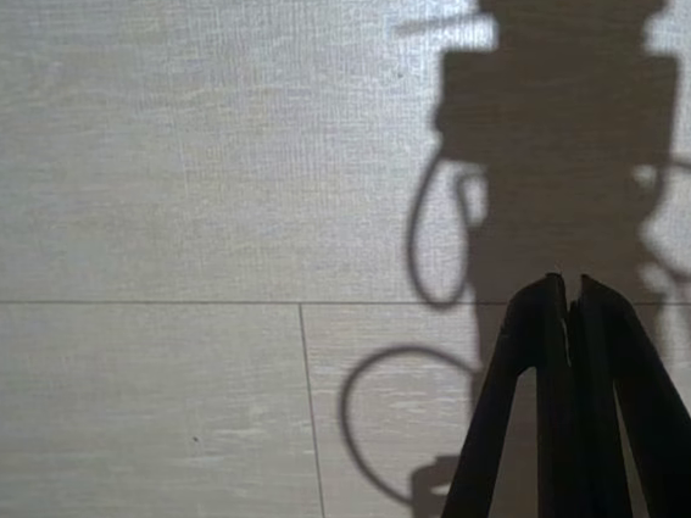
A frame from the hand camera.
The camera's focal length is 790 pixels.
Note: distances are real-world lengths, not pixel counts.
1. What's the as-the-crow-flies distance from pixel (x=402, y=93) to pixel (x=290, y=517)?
It comes to 0.292 metres.
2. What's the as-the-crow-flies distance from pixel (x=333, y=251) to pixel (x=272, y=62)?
It comes to 0.109 metres.
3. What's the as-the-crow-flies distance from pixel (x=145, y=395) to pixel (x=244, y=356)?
It comes to 0.073 metres.
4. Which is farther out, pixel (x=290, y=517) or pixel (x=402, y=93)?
It's pixel (x=290, y=517).
